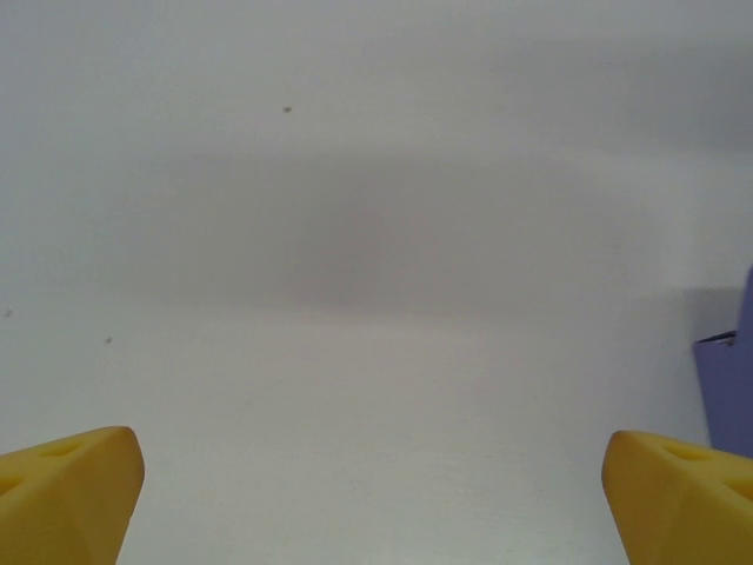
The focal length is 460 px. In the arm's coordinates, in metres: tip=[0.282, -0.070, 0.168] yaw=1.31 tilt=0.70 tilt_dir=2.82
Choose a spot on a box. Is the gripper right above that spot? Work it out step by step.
Box: at (732, 389)
Going straight down, the gripper lands at: (366, 418)
Gap right in the picture ≈ 0.172 m
Gap up in the picture ≈ 0.014 m
Picture right, in the arm's axes = (cos(yaw), sin(yaw)) = (cos(1.31), sin(1.31)) = (0.258, 0.966)
Picture up, in the arm's axes = (-sin(yaw), cos(yaw)) = (-0.966, 0.258)
Move = gap right × picture right + gap up × picture up = 0.172 × (0.258, 0.966) + 0.014 × (-0.966, 0.258) = (0.031, 0.170) m
Goal = tip + move = (0.282, -0.070) + (0.031, 0.170) = (0.313, 0.100) m
Distance to move = √(0.031² + 0.170²) = 0.173 m
Lined up (within 0.02 m)? 0.173 ≥ 0.02, so no
